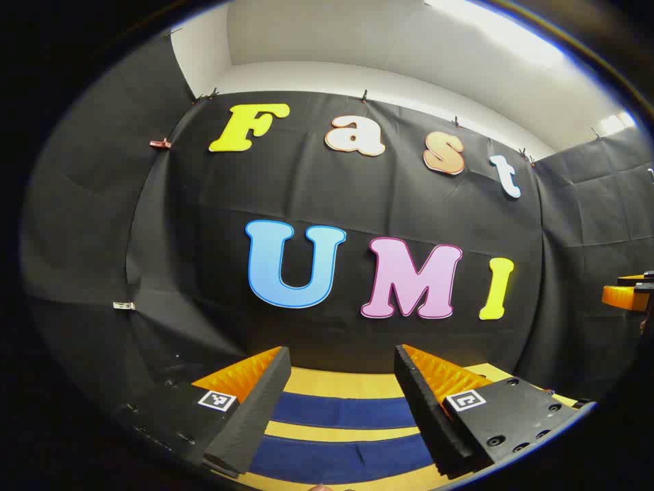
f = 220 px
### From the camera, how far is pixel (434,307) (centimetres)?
roughly 69.1 centimetres

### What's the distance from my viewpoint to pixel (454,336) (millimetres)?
roughly 690 millimetres

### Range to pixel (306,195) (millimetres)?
roughly 748 millimetres

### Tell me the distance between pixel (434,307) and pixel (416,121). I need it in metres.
roughly 0.923 metres

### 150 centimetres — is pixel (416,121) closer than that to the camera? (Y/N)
Y

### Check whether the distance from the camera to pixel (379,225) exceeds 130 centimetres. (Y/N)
N

